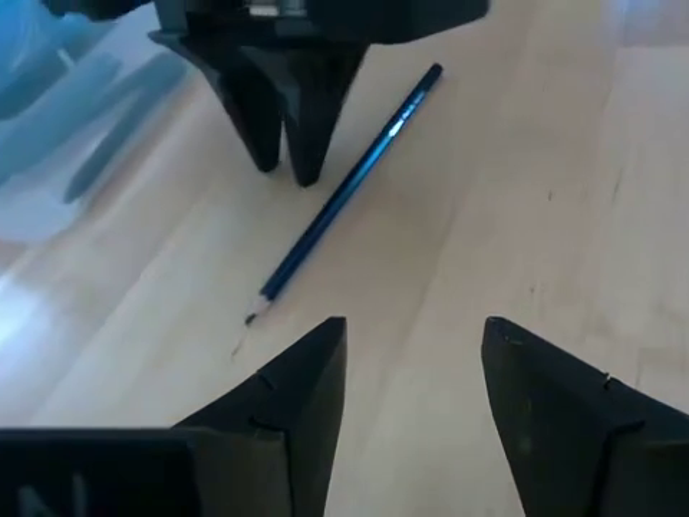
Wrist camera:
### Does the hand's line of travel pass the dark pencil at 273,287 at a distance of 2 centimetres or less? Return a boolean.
false

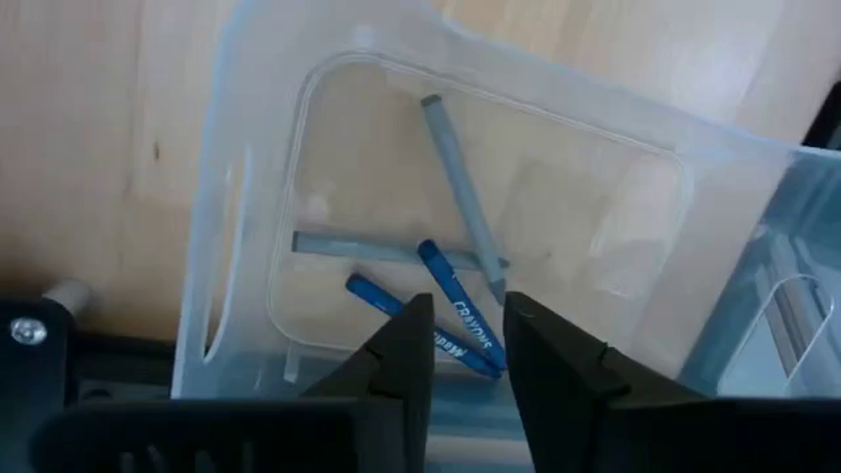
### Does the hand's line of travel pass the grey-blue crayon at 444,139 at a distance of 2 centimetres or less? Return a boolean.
false

